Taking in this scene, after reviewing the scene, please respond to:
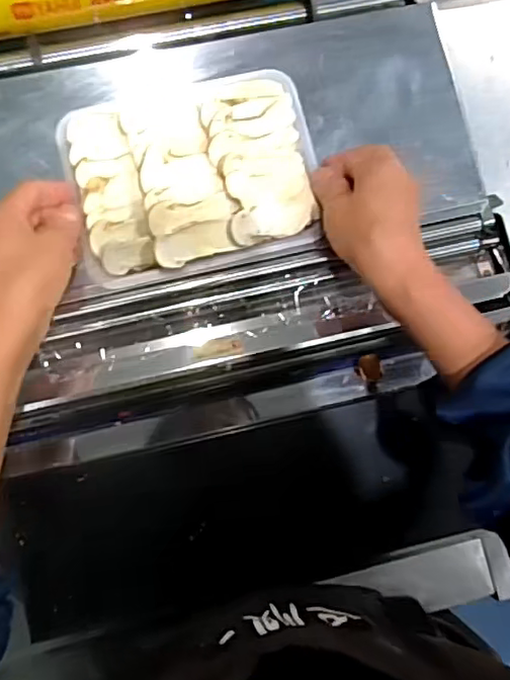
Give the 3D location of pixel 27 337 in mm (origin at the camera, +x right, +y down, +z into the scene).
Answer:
(-137, -2, 353)

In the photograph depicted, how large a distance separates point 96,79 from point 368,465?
1.238 feet

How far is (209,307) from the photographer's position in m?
0.440

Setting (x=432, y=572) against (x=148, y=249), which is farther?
(x=432, y=572)

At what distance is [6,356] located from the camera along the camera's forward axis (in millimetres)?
343

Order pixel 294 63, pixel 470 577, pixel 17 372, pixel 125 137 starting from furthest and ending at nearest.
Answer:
pixel 470 577 > pixel 294 63 > pixel 125 137 > pixel 17 372

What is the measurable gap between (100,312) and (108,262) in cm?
3.7

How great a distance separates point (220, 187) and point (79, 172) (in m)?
0.101

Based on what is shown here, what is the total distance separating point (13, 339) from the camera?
34.6 cm

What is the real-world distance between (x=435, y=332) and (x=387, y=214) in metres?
0.079

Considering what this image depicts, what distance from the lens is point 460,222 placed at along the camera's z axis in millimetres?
468

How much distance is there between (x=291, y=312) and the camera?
45.1 centimetres

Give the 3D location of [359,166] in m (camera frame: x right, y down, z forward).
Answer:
(0.072, -0.121, 0.407)

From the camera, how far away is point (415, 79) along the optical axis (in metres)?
0.475

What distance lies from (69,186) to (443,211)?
0.289m

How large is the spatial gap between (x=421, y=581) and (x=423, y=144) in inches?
16.44

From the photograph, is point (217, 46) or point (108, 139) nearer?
point (108, 139)

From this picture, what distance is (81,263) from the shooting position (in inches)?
16.76

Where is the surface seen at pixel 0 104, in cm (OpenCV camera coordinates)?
(-19.2, -17.8, 42.8)

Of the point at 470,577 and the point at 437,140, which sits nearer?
the point at 437,140

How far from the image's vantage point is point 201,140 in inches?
16.57

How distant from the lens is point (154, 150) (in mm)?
414

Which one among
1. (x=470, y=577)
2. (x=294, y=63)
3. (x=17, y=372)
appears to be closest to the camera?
(x=17, y=372)
